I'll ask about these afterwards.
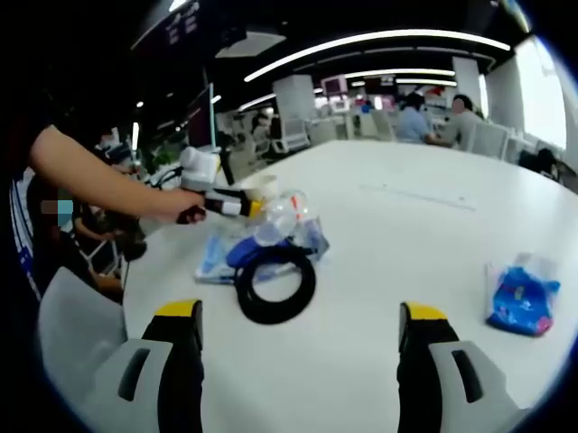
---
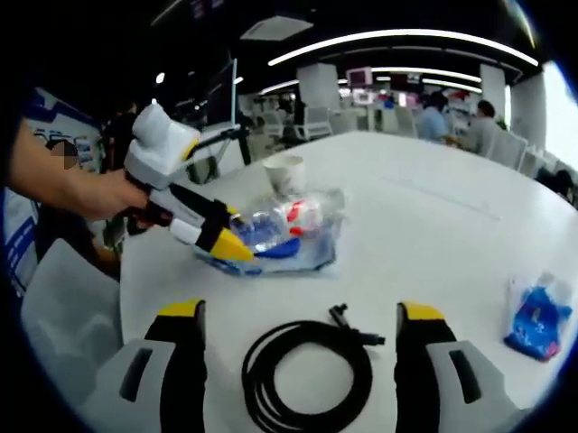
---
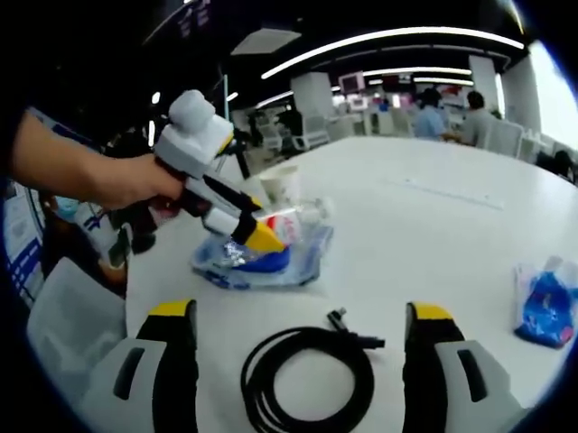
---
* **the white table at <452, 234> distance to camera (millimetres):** 206
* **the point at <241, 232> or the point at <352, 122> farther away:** point at <352, 122>
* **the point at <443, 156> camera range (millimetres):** 479
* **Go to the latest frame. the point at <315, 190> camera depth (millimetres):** 431
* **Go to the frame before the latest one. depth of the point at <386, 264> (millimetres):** 206
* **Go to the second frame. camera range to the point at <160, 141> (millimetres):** 134
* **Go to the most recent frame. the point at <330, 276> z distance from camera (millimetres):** 211
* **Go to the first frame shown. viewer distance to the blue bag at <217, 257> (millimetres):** 302
